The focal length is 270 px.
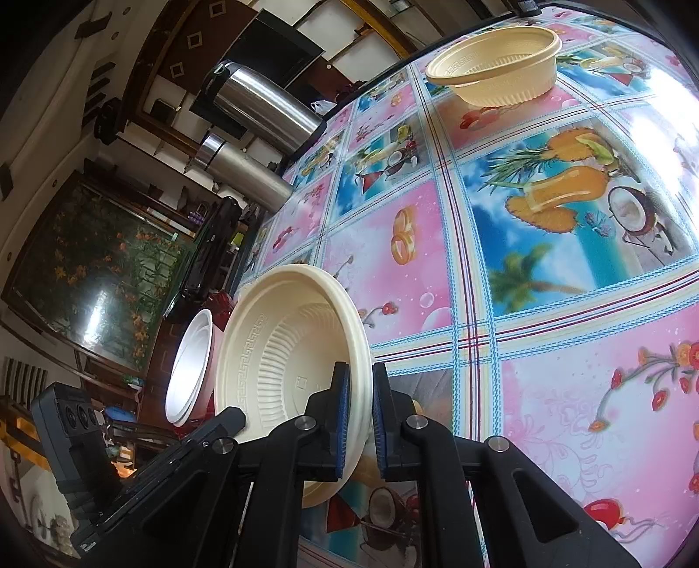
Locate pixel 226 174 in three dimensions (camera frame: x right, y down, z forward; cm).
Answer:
(-21.8, -21.2, 37.7)

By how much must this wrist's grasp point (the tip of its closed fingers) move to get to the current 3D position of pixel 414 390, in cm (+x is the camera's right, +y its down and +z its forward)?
(2.9, 1.1, 0.5)

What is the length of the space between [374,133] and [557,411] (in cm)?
36.3

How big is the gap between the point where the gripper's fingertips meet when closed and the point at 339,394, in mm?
36

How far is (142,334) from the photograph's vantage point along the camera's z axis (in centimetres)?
223.0

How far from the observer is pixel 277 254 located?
35.5 cm

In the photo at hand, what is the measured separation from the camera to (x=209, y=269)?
1605 mm

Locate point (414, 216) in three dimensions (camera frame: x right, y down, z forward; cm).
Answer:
(4.3, -6.3, 18.9)

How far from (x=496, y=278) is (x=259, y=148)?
9.796ft

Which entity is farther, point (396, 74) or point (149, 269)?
point (149, 269)

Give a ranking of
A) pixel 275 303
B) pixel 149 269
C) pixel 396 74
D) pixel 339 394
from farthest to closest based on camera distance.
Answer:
pixel 149 269, pixel 396 74, pixel 275 303, pixel 339 394

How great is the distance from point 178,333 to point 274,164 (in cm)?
212.6

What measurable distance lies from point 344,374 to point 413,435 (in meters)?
0.041

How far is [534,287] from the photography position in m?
0.111

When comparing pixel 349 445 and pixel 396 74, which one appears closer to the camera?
pixel 349 445

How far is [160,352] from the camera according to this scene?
7.400 feet

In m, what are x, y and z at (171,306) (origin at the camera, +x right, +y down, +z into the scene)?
(-1.394, 0.040, 1.676)

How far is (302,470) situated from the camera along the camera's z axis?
66 millimetres

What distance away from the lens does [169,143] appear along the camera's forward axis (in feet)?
6.763

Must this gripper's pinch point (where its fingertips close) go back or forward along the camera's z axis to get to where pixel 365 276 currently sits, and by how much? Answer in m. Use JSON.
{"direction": "forward", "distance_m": 0.074}

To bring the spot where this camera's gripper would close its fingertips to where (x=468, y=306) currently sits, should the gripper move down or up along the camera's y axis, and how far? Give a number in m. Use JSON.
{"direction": "up", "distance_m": 0.033}

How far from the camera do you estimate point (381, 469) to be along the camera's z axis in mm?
67

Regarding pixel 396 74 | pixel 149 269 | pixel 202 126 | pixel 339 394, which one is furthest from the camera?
pixel 149 269

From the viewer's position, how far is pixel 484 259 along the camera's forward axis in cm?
13.7

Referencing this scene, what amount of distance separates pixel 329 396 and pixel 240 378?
0.124 meters

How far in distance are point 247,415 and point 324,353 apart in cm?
8.1

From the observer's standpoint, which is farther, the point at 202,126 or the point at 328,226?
the point at 202,126
